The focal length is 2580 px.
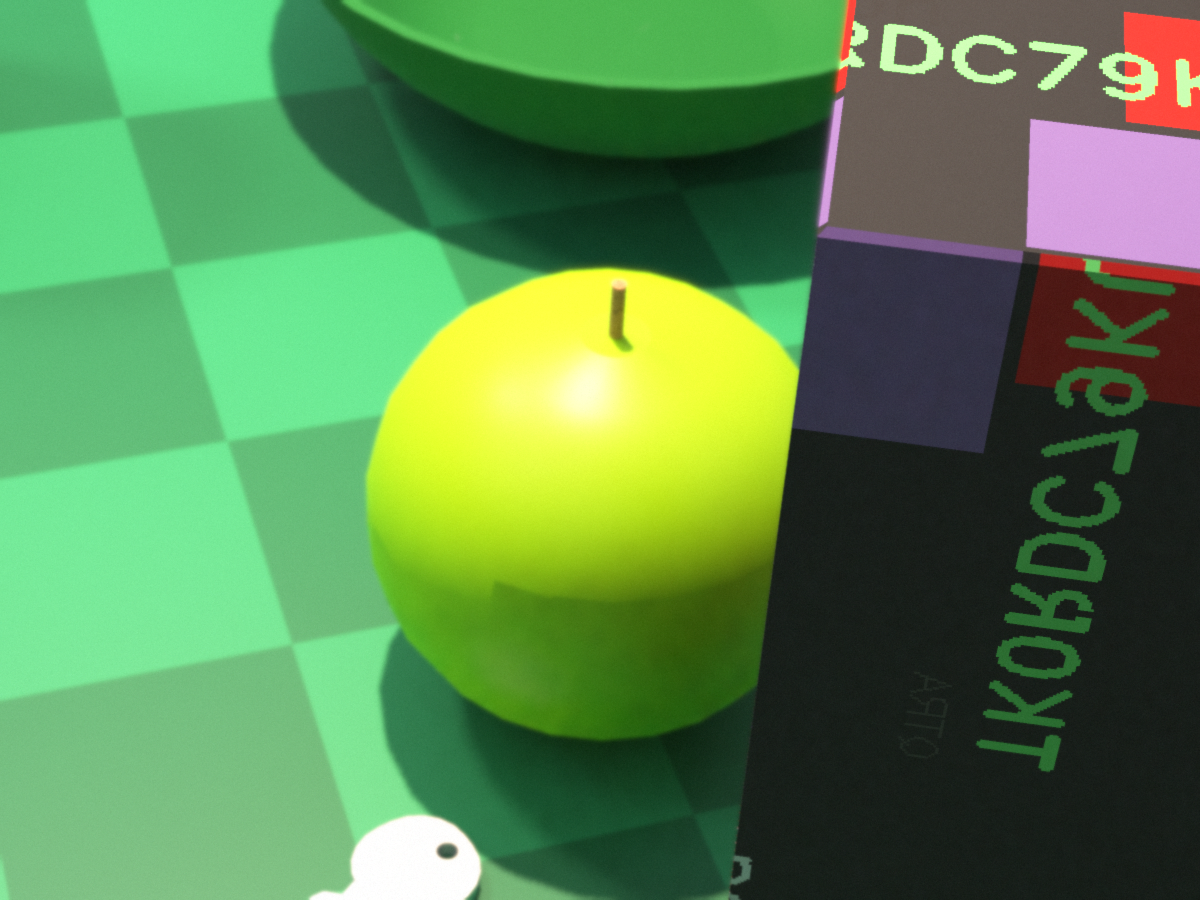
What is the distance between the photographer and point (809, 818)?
0.298 metres

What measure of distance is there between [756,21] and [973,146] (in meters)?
0.354

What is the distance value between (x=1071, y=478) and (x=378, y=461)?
0.585 ft

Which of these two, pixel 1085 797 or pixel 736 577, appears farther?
pixel 736 577

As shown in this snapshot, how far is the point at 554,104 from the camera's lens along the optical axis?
513mm

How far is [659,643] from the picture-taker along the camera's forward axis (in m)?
0.397

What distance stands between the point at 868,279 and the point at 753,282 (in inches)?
11.38

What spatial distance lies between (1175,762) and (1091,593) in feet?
0.089

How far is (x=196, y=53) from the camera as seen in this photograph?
1.925 ft

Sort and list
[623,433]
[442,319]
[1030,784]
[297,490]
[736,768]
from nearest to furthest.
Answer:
[1030,784]
[623,433]
[736,768]
[297,490]
[442,319]

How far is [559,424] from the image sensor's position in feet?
1.292

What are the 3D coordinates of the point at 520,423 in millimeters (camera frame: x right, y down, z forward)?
(-12, -4, 395)

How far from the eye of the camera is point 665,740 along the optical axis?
1.439 ft

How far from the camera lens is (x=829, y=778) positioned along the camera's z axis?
293mm

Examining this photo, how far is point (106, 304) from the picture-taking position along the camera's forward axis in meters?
0.518

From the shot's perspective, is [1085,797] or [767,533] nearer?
[1085,797]

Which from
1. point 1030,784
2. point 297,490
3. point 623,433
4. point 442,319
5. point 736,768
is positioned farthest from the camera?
point 442,319

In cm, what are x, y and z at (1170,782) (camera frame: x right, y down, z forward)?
(6.3, 3.7, 28.6)

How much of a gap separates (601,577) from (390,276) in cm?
15.5

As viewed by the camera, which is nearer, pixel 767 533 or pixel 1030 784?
pixel 1030 784

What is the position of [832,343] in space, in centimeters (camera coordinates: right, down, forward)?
(2.3, -1.0, 25.2)

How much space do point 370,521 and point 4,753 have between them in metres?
0.073

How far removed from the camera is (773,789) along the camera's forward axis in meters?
0.296
